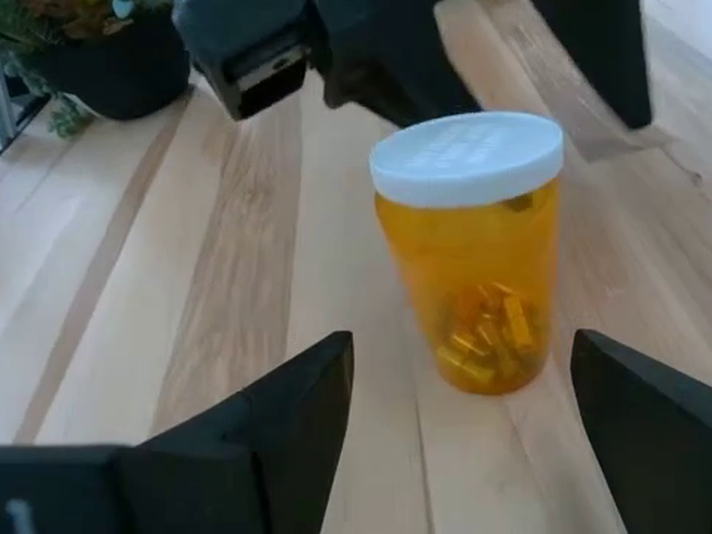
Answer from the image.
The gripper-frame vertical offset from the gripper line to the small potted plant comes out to 8 centimetres up.
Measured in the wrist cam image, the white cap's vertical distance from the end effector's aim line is 4 centimetres up.
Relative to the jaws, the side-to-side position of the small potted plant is 21 centimetres left.
